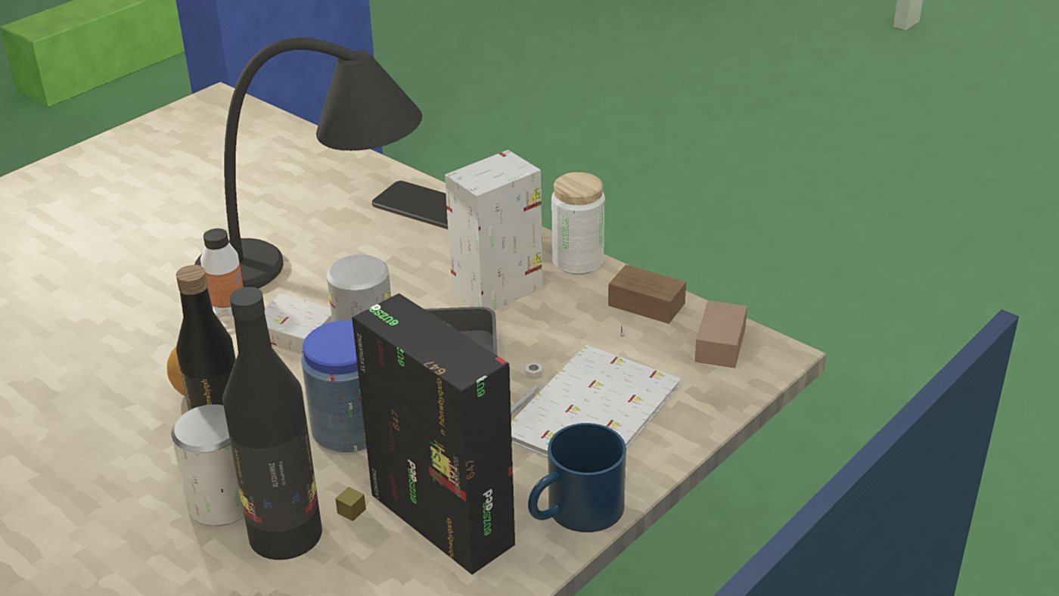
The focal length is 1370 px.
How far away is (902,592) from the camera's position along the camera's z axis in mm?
1519

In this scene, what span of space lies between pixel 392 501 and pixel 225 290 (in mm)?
432

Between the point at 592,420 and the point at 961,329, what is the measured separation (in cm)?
173.0

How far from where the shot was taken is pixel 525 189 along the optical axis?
5.502 ft

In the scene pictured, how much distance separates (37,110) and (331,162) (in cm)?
225.1

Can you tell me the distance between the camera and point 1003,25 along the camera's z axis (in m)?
4.353

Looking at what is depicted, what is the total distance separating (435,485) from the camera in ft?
4.419

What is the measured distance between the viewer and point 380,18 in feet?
14.698

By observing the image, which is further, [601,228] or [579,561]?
[601,228]

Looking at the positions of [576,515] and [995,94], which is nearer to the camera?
[576,515]

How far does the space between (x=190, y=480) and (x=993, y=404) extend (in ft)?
2.861

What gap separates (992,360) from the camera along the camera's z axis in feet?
4.748

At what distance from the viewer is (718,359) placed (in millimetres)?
1635

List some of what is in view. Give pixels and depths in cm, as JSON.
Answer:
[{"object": "nut", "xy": [533, 370], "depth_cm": 162.2}, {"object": "bottle", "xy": [220, 268], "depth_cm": 169.7}]

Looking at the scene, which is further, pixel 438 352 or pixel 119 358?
pixel 119 358

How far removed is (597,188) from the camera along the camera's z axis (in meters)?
1.747

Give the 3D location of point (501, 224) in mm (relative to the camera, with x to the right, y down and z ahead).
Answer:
(-34, -91, 1679)

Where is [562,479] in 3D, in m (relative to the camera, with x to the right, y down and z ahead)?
(0.033, 0.183, 1.385)
